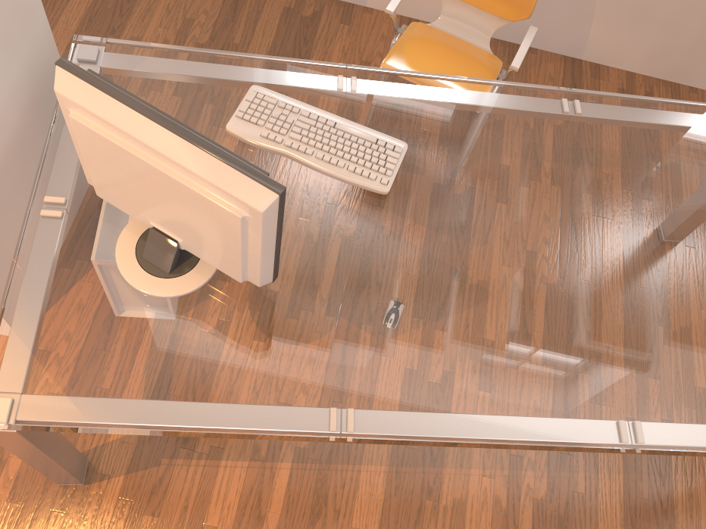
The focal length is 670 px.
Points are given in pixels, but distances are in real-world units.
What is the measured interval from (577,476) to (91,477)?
157 centimetres

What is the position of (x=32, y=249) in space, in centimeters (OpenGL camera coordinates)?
(-75, 4, -156)

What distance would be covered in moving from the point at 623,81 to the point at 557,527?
81.8 inches

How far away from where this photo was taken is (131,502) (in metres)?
2.03

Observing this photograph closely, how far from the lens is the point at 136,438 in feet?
6.96

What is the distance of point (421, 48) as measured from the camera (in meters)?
2.45

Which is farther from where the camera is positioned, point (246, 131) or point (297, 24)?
point (297, 24)

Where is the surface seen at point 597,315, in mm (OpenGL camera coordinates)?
(617, -128, -1695)

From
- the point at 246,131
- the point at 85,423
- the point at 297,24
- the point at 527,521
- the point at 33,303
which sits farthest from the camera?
the point at 297,24

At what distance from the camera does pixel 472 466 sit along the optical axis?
223 cm

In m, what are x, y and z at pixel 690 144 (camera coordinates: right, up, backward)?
(1.01, 0.36, -2.01)

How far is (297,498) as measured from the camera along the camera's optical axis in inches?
82.9

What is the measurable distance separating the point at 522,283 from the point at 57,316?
111 cm

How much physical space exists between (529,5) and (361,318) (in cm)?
142

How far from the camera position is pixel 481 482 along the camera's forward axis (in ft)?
7.25

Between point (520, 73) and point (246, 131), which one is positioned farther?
point (520, 73)

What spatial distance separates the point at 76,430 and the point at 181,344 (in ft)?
0.91

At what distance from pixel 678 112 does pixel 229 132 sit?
137 cm

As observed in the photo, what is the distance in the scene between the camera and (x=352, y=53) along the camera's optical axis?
3010 mm

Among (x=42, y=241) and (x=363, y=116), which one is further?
(x=363, y=116)

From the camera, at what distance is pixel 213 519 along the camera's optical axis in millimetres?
2044

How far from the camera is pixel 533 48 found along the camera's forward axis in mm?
3188

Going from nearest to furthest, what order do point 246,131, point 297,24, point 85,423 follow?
point 85,423 < point 246,131 < point 297,24
